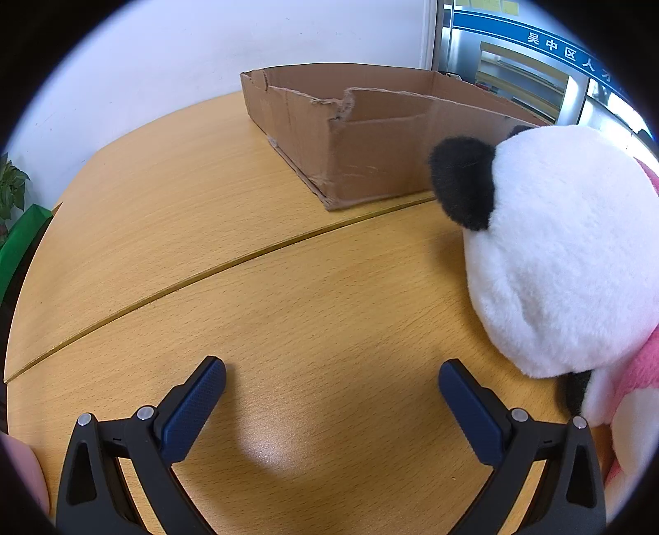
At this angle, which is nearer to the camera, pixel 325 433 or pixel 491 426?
pixel 491 426

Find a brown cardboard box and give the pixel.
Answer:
(371, 136)

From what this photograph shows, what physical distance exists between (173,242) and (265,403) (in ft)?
0.565

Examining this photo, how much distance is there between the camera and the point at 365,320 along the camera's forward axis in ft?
0.540

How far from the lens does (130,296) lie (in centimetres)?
16.9

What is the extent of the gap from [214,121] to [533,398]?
635 millimetres

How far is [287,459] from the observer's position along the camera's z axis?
0.370 ft

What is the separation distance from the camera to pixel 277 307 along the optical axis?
170 millimetres

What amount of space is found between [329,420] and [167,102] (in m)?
0.902

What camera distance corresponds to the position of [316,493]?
0.102 m

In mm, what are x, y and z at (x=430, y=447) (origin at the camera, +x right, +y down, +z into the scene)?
(57, 95, 114)

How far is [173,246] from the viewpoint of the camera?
20.1 centimetres

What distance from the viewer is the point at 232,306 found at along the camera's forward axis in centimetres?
17.0

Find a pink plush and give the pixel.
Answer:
[634,371]

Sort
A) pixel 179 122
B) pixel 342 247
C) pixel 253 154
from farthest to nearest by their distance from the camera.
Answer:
1. pixel 179 122
2. pixel 253 154
3. pixel 342 247

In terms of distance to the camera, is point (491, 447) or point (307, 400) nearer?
point (491, 447)

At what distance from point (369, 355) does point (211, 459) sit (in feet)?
0.386

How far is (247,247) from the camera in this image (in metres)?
0.197

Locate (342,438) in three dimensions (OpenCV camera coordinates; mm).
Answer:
(6, 87, 121)
